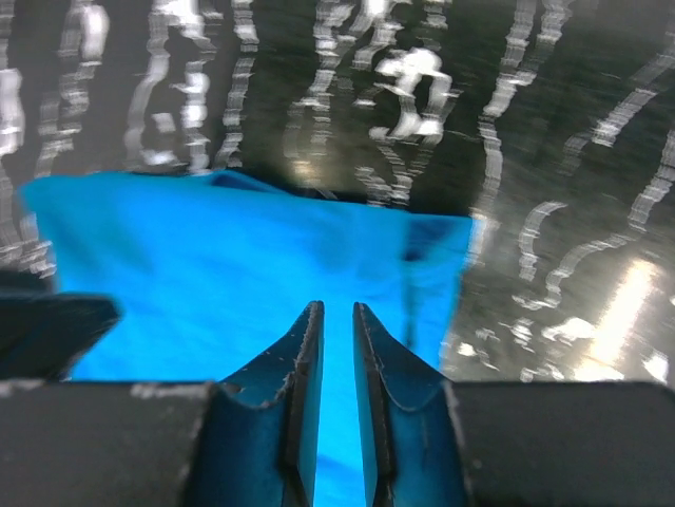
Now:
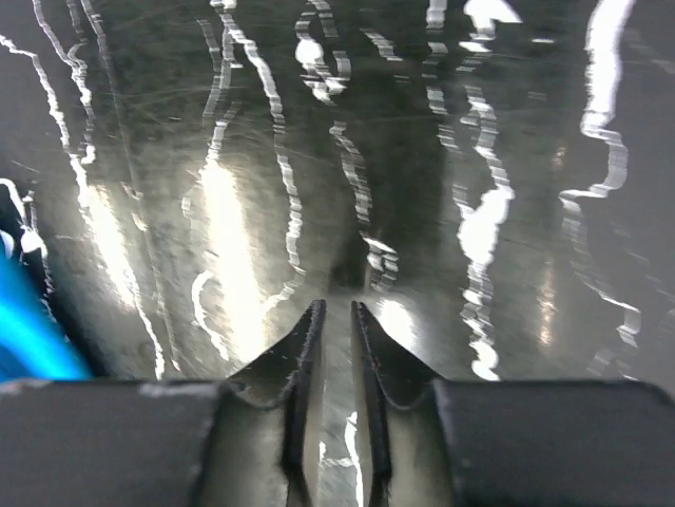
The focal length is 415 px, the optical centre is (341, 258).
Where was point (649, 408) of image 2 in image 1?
on the gripper
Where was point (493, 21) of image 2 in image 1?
out of view
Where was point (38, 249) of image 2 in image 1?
[434, 137]
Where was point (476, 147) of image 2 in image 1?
out of view
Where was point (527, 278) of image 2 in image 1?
out of view
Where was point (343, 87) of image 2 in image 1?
out of view
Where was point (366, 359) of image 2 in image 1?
on the gripper
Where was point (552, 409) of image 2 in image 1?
on the gripper
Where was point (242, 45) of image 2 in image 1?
out of view
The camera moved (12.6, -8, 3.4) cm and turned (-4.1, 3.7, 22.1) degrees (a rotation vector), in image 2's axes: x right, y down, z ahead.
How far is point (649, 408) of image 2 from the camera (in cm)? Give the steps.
Match in image 1: it moves with the camera, so can't triangulate
Estimated depth: about 3.3 cm
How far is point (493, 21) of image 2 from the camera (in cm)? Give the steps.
Match in image 1: out of view, so can't triangulate
Estimated depth: about 12.7 cm
